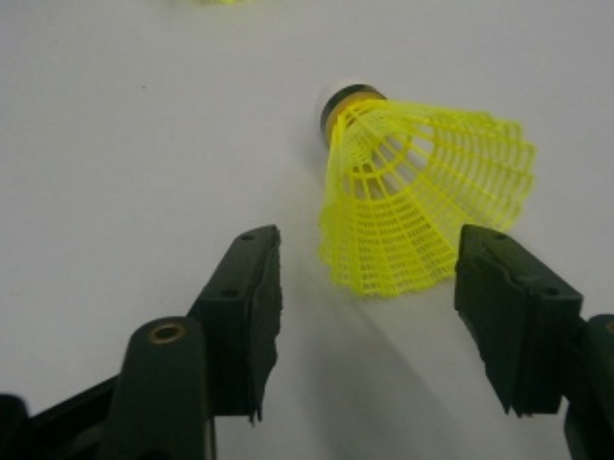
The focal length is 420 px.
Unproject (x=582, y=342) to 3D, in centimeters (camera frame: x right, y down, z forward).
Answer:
(4.5, 1.8, 6.4)

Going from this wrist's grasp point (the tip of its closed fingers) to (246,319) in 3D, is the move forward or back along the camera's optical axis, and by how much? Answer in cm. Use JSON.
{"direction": "back", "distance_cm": 4.1}

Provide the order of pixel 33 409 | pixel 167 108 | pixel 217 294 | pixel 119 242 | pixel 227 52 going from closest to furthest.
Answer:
pixel 217 294 → pixel 33 409 → pixel 119 242 → pixel 167 108 → pixel 227 52

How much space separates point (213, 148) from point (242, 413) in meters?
0.115

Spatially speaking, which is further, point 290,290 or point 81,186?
point 81,186

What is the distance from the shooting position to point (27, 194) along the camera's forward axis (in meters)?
0.151

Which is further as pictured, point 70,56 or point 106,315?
point 70,56

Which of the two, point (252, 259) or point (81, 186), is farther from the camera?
point (81, 186)

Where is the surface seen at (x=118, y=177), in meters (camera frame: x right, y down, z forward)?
(-0.069, -0.019, 0.156)

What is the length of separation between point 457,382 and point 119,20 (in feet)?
0.721

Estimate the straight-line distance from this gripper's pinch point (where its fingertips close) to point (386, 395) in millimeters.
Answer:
39

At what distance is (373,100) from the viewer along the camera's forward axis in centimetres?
13.6

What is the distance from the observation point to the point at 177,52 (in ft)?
0.646

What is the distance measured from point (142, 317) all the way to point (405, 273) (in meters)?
0.083

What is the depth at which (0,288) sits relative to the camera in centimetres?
13.2

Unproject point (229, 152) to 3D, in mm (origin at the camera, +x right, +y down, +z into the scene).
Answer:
(-30, -30, 164)

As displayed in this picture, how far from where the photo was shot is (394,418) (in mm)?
113

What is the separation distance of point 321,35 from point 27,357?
0.592 ft

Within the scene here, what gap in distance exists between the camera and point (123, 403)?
2.12 inches

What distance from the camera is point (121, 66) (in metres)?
0.191

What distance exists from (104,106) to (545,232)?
181mm

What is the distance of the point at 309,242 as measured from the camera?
0.143m

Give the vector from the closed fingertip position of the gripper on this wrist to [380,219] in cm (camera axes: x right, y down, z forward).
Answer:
(0.9, -1.2, 2.9)

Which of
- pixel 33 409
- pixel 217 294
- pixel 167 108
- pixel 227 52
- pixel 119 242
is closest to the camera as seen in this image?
pixel 217 294

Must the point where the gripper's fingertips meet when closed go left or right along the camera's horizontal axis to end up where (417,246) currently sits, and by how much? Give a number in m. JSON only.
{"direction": "right", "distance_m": 0.021}

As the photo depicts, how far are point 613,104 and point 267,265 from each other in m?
0.194

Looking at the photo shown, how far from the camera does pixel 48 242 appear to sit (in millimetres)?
141
